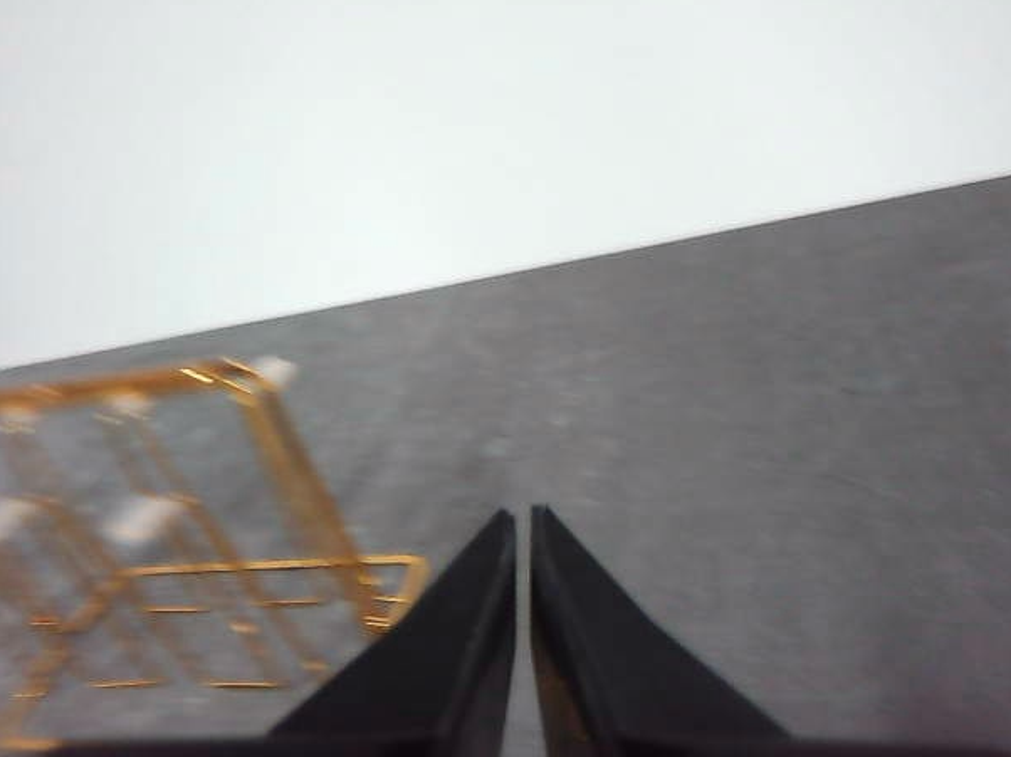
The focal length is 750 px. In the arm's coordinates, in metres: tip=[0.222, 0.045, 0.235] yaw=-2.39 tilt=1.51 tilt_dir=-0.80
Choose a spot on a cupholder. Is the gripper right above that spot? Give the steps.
Cupholder: pixel (155, 524)
Spot straight below the gripper: below the image
Error right in the image ≈ -0.168 m
Error up in the image ≈ 0.142 m
Image right, in the arm's axes = (cos(yaw), sin(yaw)) = (cos(-2.39), sin(-2.39)) = (-0.731, -0.683)
Image up, in the arm's axes = (-sin(yaw), cos(yaw)) = (0.683, -0.731)
Move = error right × image right + error up × image up = -0.168 × (-0.731, -0.683) + 0.142 × (0.683, -0.731) = (0.220, 0.011) m
Goal = tip + move = (0.222, 0.045) + (0.220, 0.011) = (0.442, 0.056) m
Distance to move = √(0.220² + 0.011²) = 0.220 m
Lined up (within 0.02 m)? 0.220 ≥ 0.02, so no
